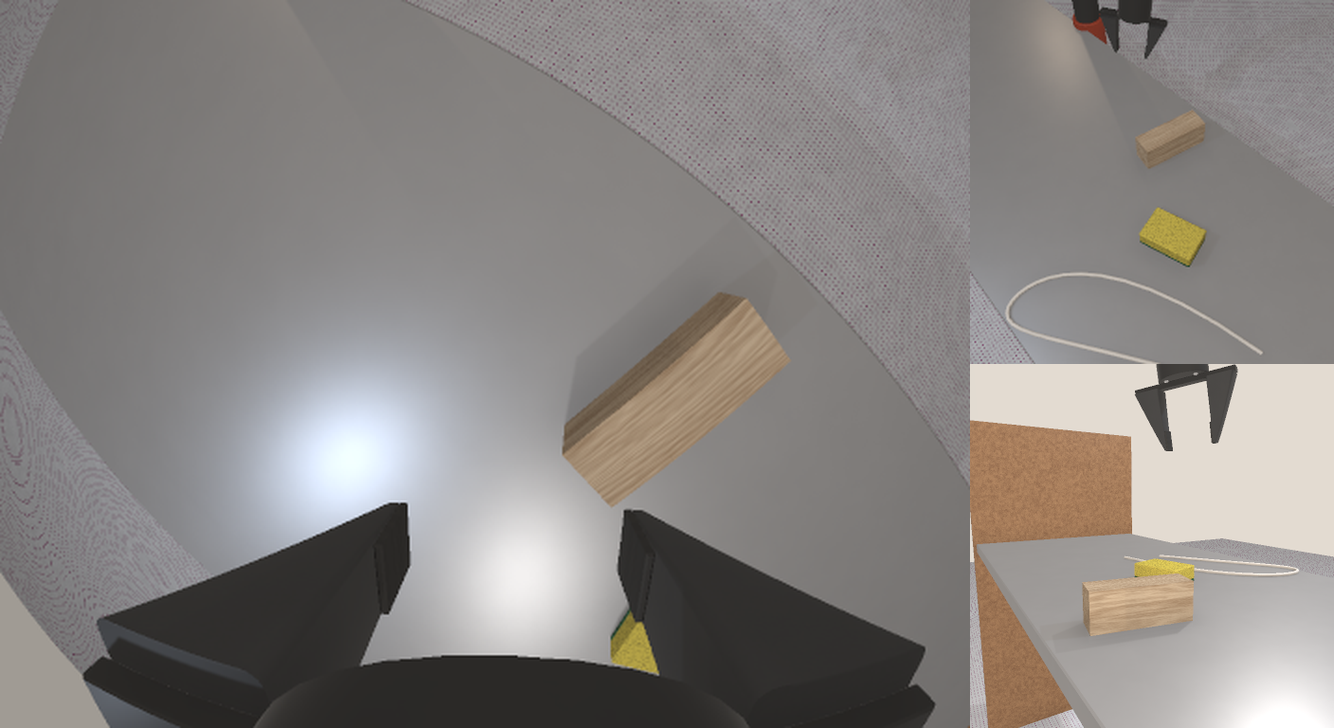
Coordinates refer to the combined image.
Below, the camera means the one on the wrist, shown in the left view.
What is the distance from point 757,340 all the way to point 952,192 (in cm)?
131.0

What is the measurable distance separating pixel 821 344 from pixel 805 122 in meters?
0.952

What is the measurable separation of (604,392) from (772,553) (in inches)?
8.40

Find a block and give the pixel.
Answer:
(672, 397)

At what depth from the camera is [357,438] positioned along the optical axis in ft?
1.237

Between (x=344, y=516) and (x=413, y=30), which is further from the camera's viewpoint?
(x=344, y=516)

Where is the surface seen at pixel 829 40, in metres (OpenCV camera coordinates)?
(0.862, -0.842, 0.779)

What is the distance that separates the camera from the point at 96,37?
352 mm

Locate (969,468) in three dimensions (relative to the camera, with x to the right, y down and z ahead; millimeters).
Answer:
(1515, 312, 899)

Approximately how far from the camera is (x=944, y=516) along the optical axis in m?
0.287

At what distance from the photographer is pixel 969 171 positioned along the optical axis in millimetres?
745

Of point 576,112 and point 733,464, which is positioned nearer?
point 576,112

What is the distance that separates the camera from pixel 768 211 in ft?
3.031

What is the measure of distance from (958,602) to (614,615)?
0.436m

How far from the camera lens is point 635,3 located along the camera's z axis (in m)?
0.872

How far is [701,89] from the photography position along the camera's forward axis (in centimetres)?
89.5

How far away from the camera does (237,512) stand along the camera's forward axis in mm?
426

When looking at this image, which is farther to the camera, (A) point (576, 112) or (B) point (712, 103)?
(B) point (712, 103)
